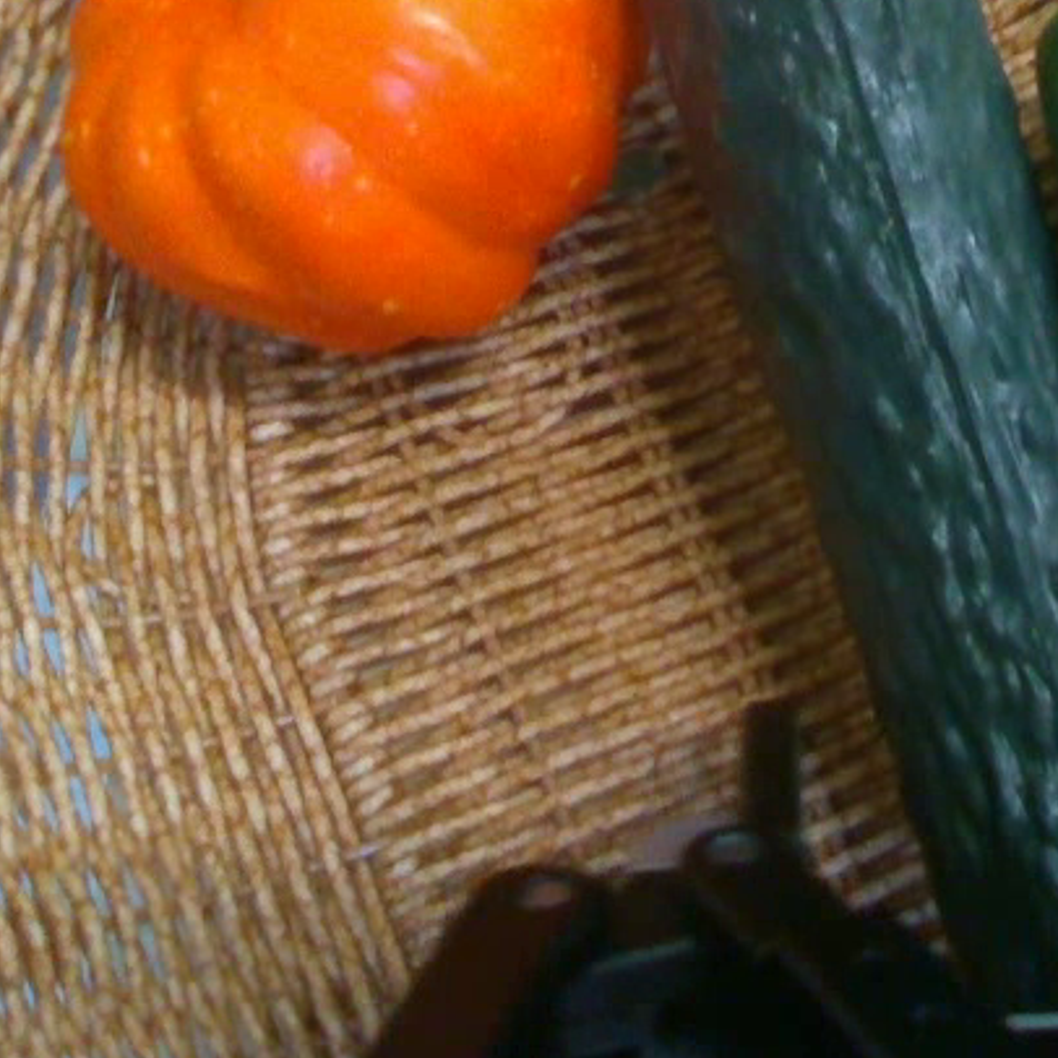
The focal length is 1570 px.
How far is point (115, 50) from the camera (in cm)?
20.0
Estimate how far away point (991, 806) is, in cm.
17.2
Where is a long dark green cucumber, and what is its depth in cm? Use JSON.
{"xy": [947, 400], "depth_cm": 17.2}
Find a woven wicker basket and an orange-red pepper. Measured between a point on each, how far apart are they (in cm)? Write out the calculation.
Woven wicker basket: at (139, 738), depth ~ 22.0 cm
Orange-red pepper: at (334, 87), depth ~ 18.5 cm
Offset across the image ~ 8.9 cm
Depth offset = 22.0 - 18.5 = 3.5 cm
Straight-line distance = sqrt(offset across the image**2 + depth offset**2) = sqrt(8.9**2 + 3.5**2) = 9.6 cm
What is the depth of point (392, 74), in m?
0.184
